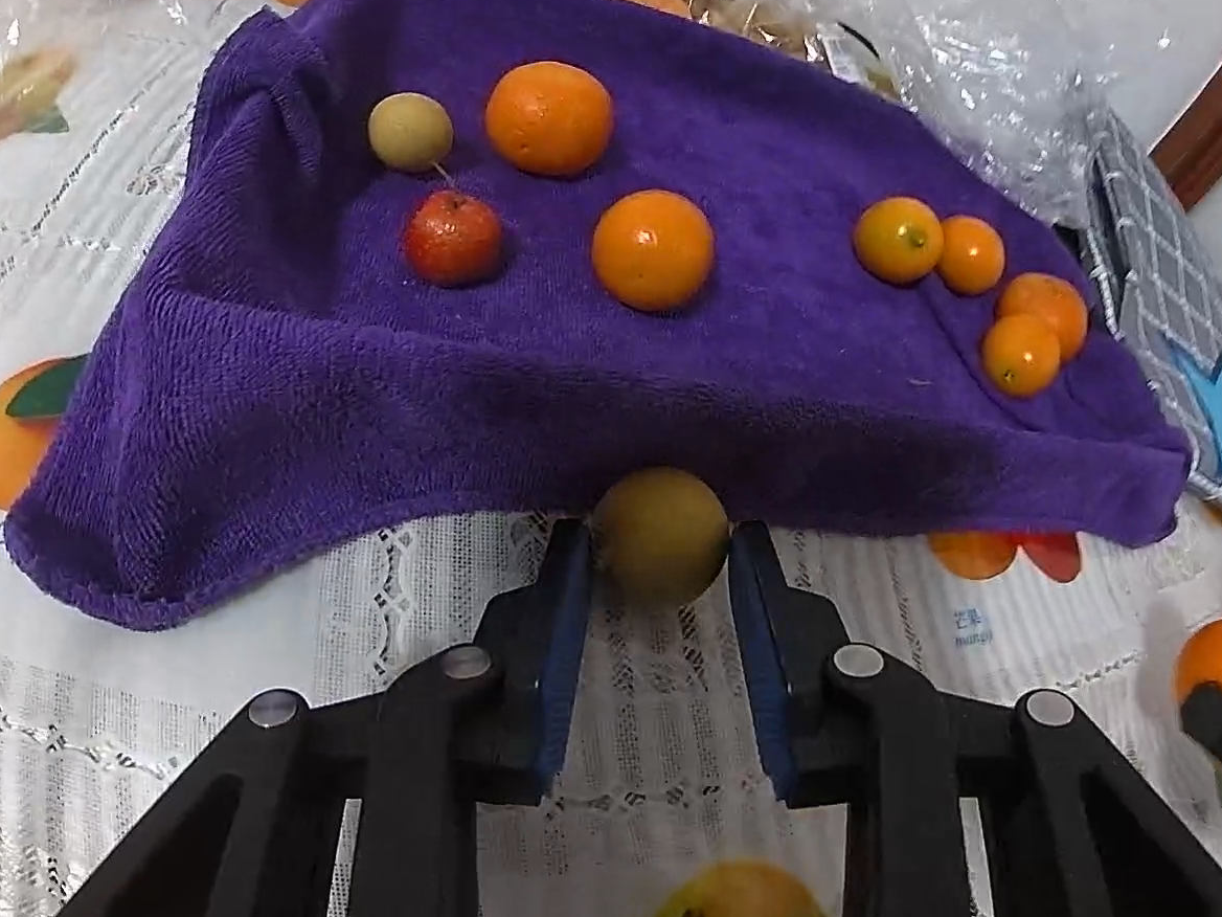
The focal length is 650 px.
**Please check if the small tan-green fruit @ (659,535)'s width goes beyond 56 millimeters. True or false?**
False.

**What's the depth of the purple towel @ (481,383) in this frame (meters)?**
0.105 meters.

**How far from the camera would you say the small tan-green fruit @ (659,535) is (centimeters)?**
11.3 centimeters.

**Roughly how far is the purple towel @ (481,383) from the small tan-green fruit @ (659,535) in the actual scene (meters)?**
0.041 meters.

